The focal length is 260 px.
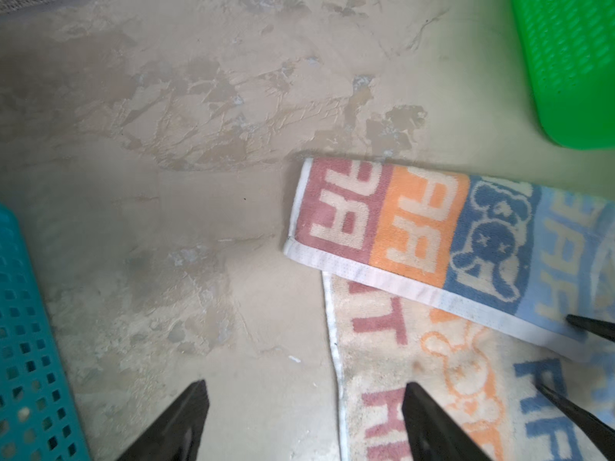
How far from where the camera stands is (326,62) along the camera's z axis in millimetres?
231

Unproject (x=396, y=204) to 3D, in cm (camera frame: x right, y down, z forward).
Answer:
(7.1, -2.0, 20.9)

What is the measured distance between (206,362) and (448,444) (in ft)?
0.565

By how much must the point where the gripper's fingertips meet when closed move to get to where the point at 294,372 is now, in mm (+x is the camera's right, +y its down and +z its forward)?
(-9, 51, 100)

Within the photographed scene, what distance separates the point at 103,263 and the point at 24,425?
9.3 cm

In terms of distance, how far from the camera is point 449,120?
23.5 cm

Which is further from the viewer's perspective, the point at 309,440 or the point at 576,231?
the point at 576,231

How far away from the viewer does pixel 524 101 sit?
24.4cm

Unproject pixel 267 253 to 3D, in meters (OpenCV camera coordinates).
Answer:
(-0.032, 0.017, 0.205)

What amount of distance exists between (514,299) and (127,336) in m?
0.300

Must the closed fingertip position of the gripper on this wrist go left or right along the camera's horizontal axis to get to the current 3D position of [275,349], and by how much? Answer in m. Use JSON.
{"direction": "left", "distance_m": 0.023}

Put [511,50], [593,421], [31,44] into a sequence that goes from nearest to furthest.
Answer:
[593,421]
[31,44]
[511,50]

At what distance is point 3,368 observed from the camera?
13.5cm

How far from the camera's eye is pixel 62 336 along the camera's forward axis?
185mm

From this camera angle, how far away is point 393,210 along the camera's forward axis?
0.209m

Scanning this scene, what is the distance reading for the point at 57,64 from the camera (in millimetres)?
210

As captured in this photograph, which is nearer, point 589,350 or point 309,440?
point 309,440

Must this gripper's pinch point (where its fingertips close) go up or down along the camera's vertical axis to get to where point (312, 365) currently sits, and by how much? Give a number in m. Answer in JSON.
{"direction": "down", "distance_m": 0.047}

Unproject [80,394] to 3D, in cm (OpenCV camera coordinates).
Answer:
(-15.9, 10.7, 18.2)

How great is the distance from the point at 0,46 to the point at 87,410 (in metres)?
0.284

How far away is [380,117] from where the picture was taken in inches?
9.04

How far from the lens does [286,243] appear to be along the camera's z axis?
20.8 centimetres

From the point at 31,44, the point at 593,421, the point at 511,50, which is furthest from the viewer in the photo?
the point at 511,50

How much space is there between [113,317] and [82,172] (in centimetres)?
10.9

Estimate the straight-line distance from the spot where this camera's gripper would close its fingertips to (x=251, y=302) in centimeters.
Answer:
11.2

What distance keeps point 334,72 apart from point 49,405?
11.93 inches
